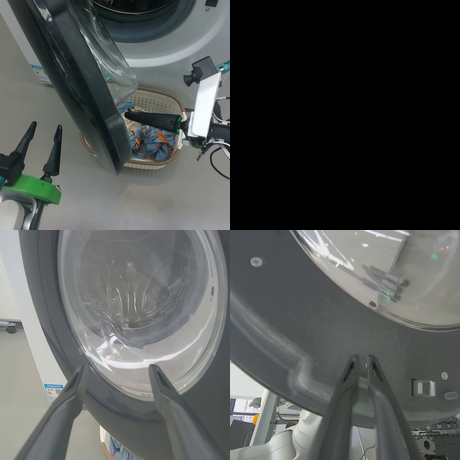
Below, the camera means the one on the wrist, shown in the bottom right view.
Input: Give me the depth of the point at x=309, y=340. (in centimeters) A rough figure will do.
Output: The point at x=309, y=340 sits about 11 cm away.
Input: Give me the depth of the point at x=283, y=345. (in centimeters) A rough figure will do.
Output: The point at x=283, y=345 sits about 11 cm away.
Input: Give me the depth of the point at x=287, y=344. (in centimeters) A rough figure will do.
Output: The point at x=287, y=344 sits about 11 cm away.
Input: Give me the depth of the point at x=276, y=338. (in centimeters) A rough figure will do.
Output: The point at x=276, y=338 sits about 11 cm away.
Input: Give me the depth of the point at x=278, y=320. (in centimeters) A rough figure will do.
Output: The point at x=278, y=320 sits about 11 cm away.
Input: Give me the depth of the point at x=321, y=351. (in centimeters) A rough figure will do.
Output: The point at x=321, y=351 sits about 11 cm away.
